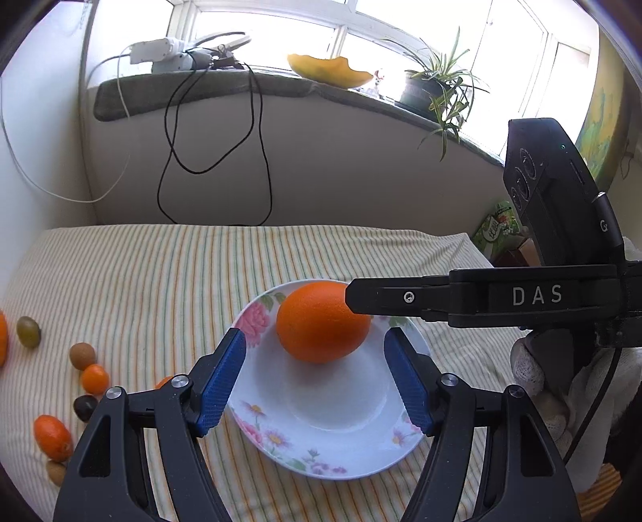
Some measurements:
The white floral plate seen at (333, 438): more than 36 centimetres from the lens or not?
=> No
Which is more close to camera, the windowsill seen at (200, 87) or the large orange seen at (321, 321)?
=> large orange
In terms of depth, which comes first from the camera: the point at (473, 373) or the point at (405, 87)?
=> point at (473, 373)
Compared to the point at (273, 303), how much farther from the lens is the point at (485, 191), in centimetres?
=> 42.0
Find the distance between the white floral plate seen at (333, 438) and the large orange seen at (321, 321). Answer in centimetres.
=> 9.0
